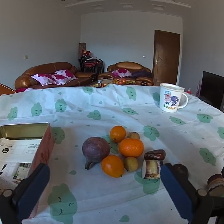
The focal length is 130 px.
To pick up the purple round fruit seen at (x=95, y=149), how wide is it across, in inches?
Around 1.8 in, I'd say.

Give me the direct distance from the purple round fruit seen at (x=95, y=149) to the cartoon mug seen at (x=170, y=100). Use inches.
approx 14.6 in

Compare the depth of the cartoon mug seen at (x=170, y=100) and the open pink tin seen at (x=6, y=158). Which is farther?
The cartoon mug is deeper.

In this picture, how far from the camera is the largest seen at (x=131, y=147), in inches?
About 9.2 in from the camera.

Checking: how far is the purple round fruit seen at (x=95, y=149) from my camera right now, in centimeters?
Approximately 21.9 cm.

